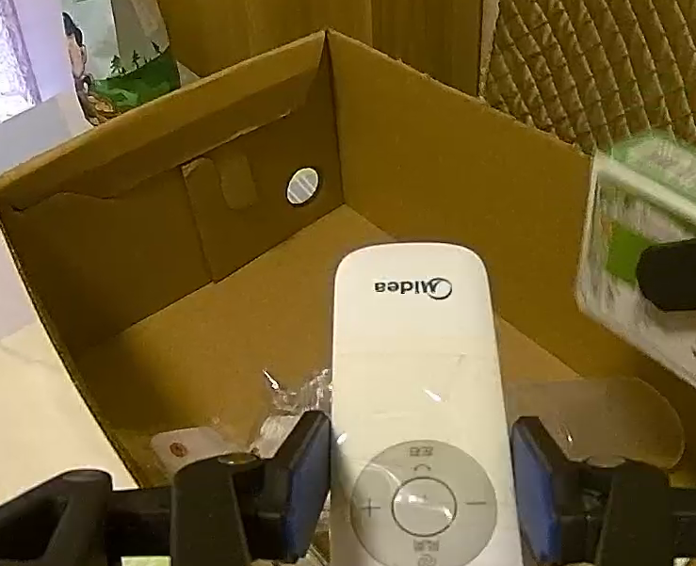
**Okay, the spot at column 109, row 203 versus the spot at column 13, row 12: which one's closer to the camera? Use a full sentence.**
Of the spot at column 13, row 12 and the spot at column 109, row 203, the one nearer the lens is the spot at column 109, row 203.

**Can you measure the spot at column 13, row 12 to the spot at column 159, row 114? Use a full sentence.**
The spot at column 159, row 114 lies at a distance from the spot at column 13, row 12 of about 118.6 centimeters.

**what is distance of the spot at column 444, row 436 to the camera
Use a full sentence.**
Measured from the camera, the spot at column 444, row 436 is 15.1 centimeters away.

**Can you tell how far the spot at column 488, row 173 is from the camera? Use a full sentence.**
Relative to the camera, the spot at column 488, row 173 sits at a depth of 33.6 centimeters.

**i need the depth for the spot at column 190, row 3
Use a full sentence.**
From the lens, the spot at column 190, row 3 is about 67.8 centimeters away.

**What distance is the spot at column 655, row 281 from the camera at? Use a full sentence.**
The spot at column 655, row 281 has a depth from the camera of 17.6 centimeters.

**Camera-to-spot at column 159, row 114 range? Use a full sentence.**
The spot at column 159, row 114 is at a depth of 34.5 centimeters.

